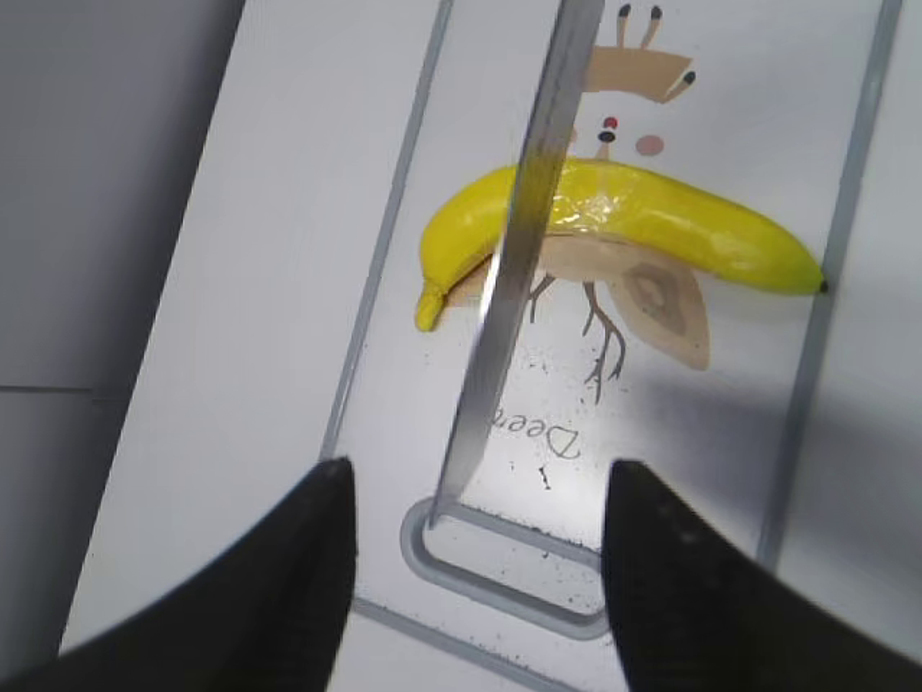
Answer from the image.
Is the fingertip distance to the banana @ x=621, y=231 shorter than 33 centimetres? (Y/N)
Y
